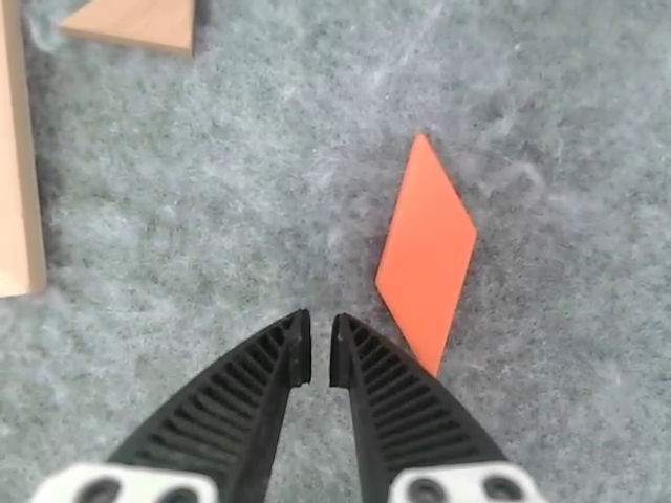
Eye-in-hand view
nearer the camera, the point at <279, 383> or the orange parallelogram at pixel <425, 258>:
point at <279, 383>
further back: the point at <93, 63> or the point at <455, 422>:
point at <93, 63>
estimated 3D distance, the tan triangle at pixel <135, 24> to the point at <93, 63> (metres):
0.020
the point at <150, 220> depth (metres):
0.145
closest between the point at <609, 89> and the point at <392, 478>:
point at <392, 478>
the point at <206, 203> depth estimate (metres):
0.146
